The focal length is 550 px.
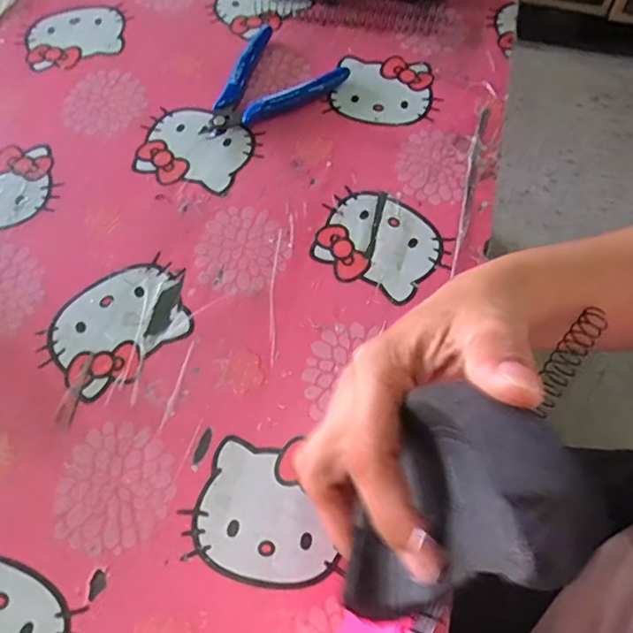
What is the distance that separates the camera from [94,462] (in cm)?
29.7

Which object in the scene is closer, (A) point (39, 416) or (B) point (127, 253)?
(A) point (39, 416)

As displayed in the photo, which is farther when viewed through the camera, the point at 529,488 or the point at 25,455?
the point at 25,455

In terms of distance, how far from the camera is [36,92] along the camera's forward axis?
42.5 cm

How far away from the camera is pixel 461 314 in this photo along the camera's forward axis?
0.678 feet

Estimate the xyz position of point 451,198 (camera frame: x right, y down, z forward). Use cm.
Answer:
(9.4, -8.3, 38.2)

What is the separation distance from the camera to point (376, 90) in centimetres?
42.6

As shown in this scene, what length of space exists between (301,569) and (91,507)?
4.49 inches

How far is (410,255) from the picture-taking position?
1.183 feet

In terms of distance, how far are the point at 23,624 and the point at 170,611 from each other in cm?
7.0

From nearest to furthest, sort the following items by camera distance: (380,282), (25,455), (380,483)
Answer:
1. (380,483)
2. (25,455)
3. (380,282)

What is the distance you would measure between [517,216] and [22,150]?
122.8cm

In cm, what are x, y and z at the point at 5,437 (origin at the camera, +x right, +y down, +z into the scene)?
(-17.2, 6.7, 30.2)

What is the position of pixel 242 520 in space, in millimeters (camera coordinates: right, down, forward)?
(-39, 107, 286)

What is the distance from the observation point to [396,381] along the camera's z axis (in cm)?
20.1

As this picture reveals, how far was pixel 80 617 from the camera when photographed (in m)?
0.264

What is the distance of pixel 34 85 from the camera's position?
0.430 meters

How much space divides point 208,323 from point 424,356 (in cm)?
17.0

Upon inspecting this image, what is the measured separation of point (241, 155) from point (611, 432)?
112.5 centimetres

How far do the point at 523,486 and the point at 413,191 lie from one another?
0.932ft

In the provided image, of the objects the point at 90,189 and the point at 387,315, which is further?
the point at 90,189

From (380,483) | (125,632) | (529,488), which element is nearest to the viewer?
(529,488)

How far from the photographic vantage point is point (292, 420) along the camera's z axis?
1.017 feet
